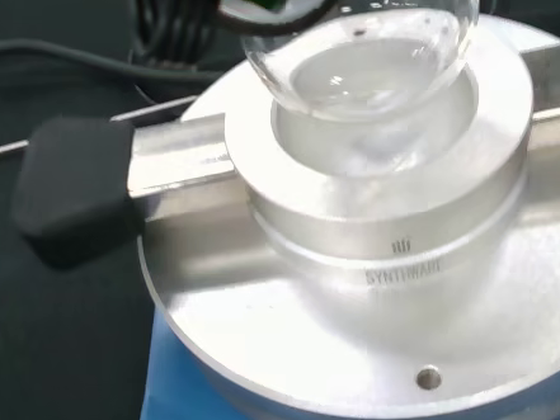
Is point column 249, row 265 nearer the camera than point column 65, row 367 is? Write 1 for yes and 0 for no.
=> 1
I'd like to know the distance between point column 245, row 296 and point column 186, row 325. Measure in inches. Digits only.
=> 0.7
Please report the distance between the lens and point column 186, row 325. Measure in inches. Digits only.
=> 7.9
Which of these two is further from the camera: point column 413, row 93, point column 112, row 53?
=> point column 112, row 53
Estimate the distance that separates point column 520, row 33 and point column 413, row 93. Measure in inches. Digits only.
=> 3.3
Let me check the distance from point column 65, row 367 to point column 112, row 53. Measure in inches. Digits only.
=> 7.5
